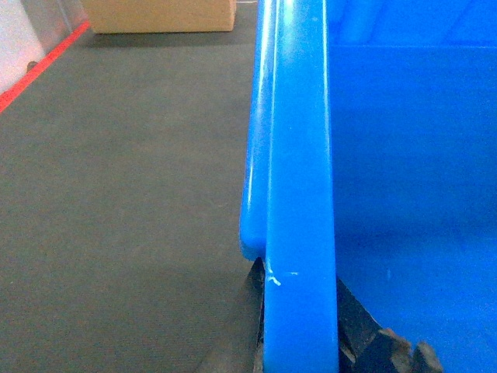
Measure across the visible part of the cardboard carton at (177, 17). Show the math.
Real span: about 44.7 cm
Edges: (88, 17), (234, 17)
Span in pixels = 234 - 88 = 146 px
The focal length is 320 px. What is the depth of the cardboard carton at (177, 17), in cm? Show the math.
Distance = focal length * real span / span in pixels = 320 * 44.7 / 146 = 98.0 cm
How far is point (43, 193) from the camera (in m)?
0.496
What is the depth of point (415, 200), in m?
0.239
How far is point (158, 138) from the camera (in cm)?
59.4
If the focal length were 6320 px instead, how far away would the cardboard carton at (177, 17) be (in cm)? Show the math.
Distance = focal length * real span / span in pixels = 6320 * 44.7 / 146 = 1935.0 cm
